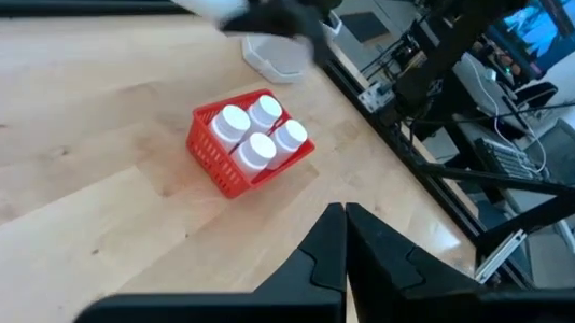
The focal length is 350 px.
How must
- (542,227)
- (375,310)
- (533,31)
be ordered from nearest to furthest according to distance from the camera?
(375,310)
(542,227)
(533,31)

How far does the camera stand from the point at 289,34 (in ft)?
1.151

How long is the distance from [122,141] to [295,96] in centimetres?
35.4

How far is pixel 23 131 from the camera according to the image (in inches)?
12.90

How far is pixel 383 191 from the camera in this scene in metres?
0.666

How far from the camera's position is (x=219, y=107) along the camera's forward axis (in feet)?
1.424

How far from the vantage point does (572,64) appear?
444.2 cm

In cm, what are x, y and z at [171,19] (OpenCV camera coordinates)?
(-18.2, -22.4, 55.4)

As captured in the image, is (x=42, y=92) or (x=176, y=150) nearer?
(x=42, y=92)

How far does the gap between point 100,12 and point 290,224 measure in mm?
375

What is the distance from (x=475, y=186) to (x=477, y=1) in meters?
0.615

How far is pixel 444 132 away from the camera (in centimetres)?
112.1

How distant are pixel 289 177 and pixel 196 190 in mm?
155

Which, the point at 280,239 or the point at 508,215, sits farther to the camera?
the point at 508,215

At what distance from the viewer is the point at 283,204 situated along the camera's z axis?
0.482 m

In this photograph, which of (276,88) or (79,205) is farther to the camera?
(276,88)

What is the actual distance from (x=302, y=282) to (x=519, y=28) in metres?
1.559

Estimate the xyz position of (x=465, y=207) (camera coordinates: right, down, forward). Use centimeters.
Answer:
(43.5, 11.2, 82.5)

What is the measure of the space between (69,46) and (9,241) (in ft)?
0.772

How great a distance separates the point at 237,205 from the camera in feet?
1.417

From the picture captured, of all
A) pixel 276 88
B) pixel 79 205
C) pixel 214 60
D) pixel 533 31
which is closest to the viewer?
pixel 79 205

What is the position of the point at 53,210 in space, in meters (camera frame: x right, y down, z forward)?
(-0.198, 0.041, 0.307)

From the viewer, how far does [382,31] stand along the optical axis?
486.4 centimetres
